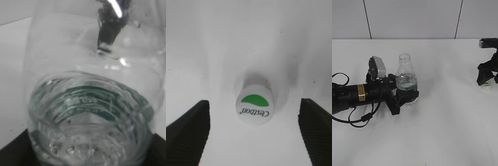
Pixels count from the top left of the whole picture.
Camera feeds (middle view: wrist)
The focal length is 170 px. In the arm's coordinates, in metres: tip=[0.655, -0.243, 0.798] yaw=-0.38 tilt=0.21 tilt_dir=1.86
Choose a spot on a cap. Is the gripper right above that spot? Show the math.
Cap: at (255, 104)
Where the gripper would land: (256, 107)
Gap right in the image: about 0.000 m
Gap up in the image: about 0.002 m
Image right, in the arm's axes = (cos(yaw), sin(yaw)) = (cos(-0.38), sin(-0.38)) = (0.929, -0.371)
Image up, in the arm's axes = (-sin(yaw), cos(yaw)) = (0.371, 0.929)
Move = gap right * image right + gap up * image up = 0.000 * (0.929, -0.371) + 0.002 * (0.371, 0.929) = (0.001, 0.002) m
Goal = tip + move = (0.655, -0.243) + (0.001, 0.002) = (0.656, -0.241) m
Length of the move = sqrt(0.001^2 + 0.002^2) = 0.002 m
Lined up (within 0.02 m)? 0.002 < 0.02, so yes
